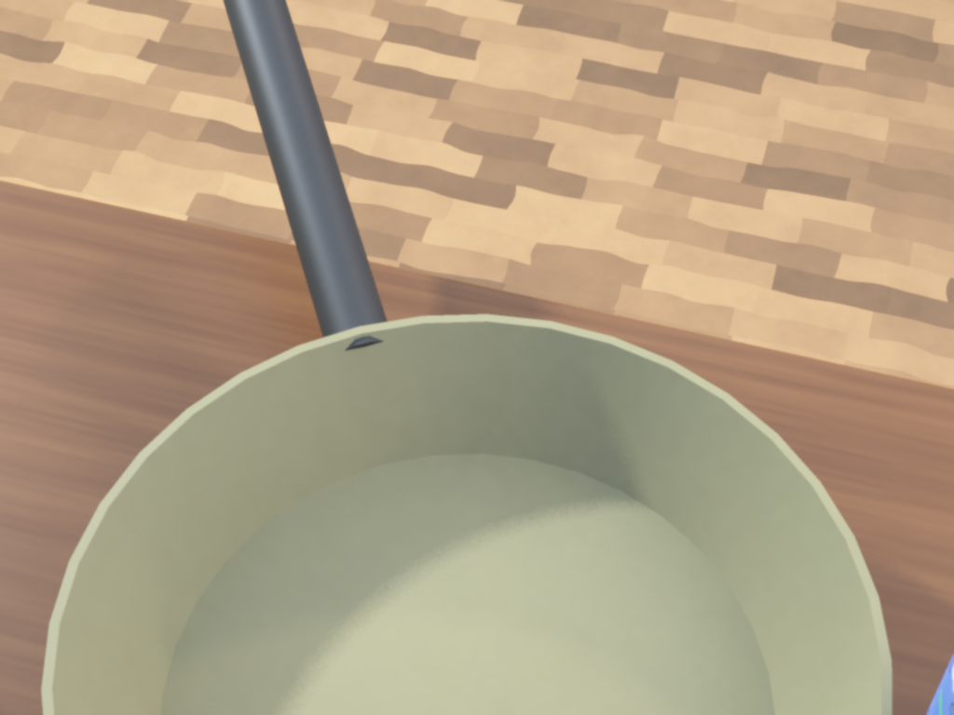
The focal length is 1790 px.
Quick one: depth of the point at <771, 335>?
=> approx. 1580 mm
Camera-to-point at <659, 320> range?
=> approx. 1590 mm
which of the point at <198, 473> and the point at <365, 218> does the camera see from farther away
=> the point at <365, 218>
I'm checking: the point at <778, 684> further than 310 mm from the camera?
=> yes
